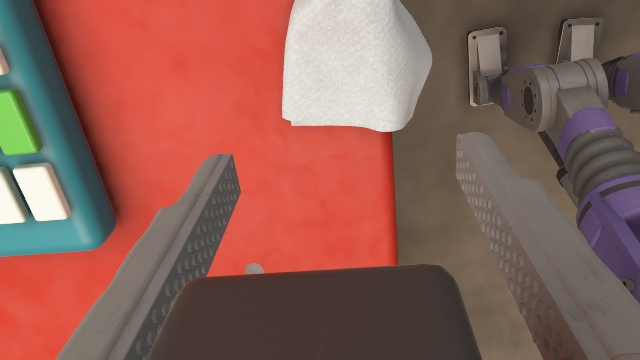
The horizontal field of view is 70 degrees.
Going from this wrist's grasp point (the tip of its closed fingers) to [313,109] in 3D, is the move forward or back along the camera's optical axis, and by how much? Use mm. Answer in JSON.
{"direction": "forward", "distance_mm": 174}

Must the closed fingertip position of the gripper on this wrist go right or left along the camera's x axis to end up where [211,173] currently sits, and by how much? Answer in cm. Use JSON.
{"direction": "left", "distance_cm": 4.5}

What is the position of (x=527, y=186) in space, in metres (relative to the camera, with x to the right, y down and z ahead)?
(0.056, 0.002, 0.122)

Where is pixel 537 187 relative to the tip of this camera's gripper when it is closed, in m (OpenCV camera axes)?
(0.049, 0.008, -0.047)

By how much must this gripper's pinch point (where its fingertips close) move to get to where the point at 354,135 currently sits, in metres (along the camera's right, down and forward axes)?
(0.018, -0.029, 0.188)

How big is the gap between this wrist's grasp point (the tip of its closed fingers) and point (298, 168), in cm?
20.6

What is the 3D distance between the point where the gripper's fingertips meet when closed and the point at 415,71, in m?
0.19

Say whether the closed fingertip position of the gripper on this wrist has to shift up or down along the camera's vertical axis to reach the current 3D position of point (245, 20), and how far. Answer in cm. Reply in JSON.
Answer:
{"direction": "up", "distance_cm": 10.7}

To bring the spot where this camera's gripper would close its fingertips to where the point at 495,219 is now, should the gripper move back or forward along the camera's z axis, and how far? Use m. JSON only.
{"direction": "back", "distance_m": 0.050}

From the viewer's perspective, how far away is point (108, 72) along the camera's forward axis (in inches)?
13.48

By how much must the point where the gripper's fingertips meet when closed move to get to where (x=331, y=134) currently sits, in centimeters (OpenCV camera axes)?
(0.0, -3.0, 18.9)

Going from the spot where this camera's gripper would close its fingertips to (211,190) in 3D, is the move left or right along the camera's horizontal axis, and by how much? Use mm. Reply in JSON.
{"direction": "left", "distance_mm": 43}

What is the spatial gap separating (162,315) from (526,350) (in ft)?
5.39

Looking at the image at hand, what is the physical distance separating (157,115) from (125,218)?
10.7 cm

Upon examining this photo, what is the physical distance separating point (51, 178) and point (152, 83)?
0.10 meters

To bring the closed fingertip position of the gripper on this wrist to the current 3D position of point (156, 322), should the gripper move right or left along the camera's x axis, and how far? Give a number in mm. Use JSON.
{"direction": "left", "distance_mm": 44}

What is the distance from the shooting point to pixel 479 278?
1356mm

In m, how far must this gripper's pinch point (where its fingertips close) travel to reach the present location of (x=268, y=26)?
0.19

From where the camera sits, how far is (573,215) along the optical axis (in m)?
1.24

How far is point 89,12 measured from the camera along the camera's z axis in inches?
12.70
